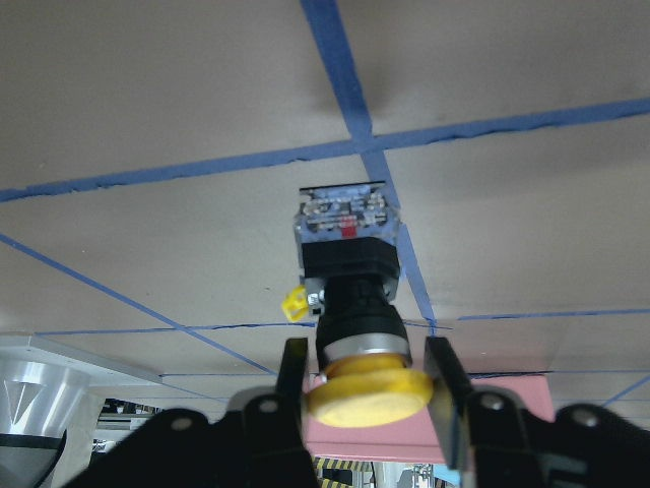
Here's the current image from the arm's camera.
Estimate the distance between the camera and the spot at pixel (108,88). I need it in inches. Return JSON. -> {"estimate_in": 6.7}
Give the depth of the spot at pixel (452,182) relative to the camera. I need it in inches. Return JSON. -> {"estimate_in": 8.4}
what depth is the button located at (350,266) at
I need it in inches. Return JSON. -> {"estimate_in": 6.0}
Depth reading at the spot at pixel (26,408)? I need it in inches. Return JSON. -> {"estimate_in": 22.8}
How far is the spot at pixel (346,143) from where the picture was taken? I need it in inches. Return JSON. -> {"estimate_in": 7.6}
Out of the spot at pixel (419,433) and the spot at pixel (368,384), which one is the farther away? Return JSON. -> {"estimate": "spot at pixel (419,433)"}
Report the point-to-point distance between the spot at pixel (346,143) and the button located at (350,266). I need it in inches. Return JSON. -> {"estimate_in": 2.5}
